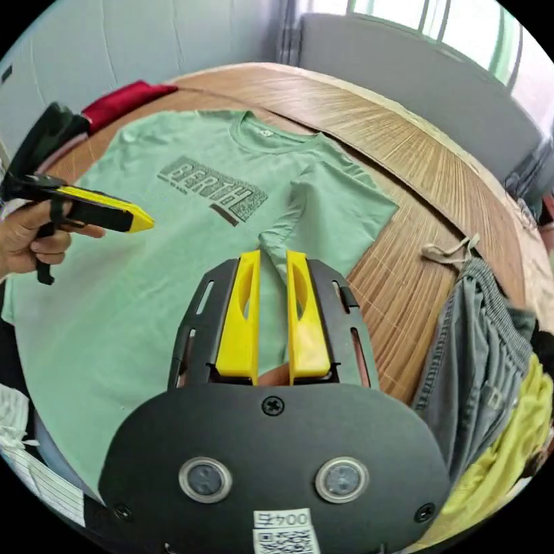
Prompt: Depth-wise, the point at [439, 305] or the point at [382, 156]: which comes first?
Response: the point at [439, 305]

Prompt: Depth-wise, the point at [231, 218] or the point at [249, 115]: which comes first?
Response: the point at [231, 218]

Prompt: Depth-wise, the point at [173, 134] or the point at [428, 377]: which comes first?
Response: the point at [428, 377]

